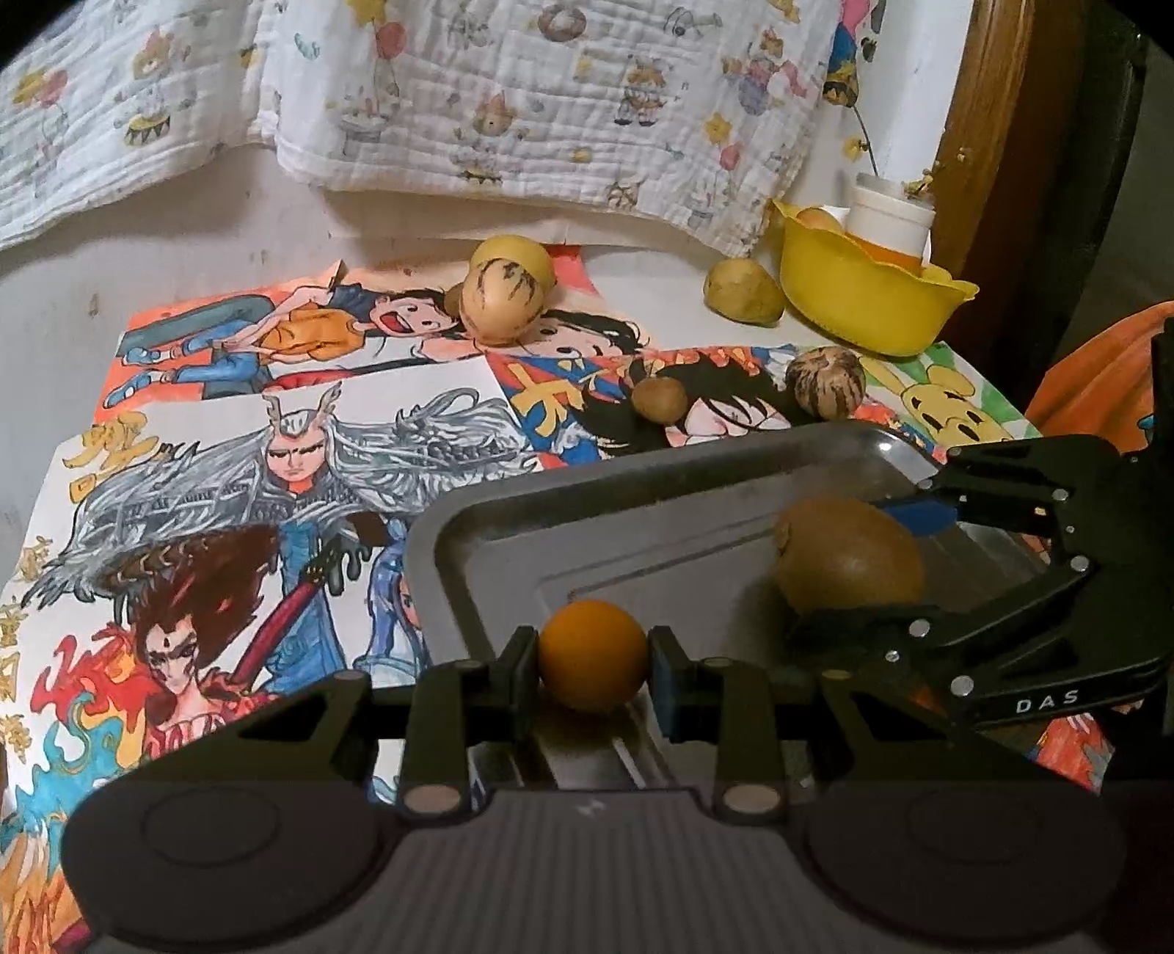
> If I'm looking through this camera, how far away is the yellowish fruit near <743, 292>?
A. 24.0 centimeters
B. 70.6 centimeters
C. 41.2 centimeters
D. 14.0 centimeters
C
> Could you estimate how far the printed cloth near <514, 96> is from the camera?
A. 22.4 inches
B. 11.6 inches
B
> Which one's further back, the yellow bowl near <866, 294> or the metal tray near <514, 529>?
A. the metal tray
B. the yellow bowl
B
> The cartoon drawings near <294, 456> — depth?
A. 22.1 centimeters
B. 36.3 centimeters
A
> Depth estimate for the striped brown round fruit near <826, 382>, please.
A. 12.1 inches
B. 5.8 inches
A
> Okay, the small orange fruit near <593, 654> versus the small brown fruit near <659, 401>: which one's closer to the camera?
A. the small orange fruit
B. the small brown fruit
A
